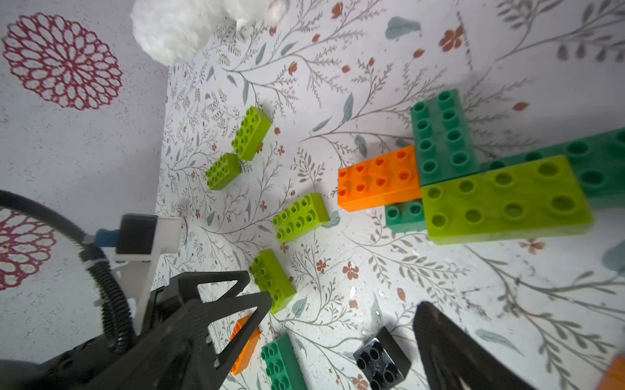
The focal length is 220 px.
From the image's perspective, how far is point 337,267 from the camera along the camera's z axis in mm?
227

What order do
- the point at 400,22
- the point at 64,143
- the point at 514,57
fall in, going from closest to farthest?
the point at 514,57 → the point at 400,22 → the point at 64,143

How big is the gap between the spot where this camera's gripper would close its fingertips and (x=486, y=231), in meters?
0.10

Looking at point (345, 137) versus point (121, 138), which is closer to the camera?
point (345, 137)

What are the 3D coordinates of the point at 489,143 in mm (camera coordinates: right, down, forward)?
(126, -31, 153)

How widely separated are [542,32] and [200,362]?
31.5cm

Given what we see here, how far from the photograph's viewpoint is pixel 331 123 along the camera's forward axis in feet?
0.78

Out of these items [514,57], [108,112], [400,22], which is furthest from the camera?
[108,112]

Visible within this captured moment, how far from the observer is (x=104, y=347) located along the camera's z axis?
16.4 cm

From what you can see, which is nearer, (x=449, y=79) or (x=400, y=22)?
(x=449, y=79)

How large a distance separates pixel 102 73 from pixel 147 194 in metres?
0.28

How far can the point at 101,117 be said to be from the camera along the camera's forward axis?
20.40 inches

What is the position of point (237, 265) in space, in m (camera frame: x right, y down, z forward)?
(-0.111, 0.106, 0.336)

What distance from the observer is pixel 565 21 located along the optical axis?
0.432ft

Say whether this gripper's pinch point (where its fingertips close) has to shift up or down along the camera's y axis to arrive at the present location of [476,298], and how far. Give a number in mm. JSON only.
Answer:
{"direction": "down", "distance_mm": 21}

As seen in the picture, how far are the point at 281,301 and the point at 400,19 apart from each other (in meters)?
0.29

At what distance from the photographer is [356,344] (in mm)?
210

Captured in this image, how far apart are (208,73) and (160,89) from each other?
0.935ft

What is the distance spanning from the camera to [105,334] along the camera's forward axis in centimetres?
16.5

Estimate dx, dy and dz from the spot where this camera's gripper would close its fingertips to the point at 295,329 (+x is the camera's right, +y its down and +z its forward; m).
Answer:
(-0.018, 0.103, 0.164)

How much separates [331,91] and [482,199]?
0.17 meters

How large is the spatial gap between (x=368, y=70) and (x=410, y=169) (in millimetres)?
115

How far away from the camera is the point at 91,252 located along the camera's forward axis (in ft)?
0.56

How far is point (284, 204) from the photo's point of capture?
0.909 ft

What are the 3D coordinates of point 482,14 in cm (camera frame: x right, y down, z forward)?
(12.5, -11.9, 15.7)

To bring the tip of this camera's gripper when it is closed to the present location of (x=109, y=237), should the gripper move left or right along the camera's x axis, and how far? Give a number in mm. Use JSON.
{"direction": "left", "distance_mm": 165}

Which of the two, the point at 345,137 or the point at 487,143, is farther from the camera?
the point at 345,137
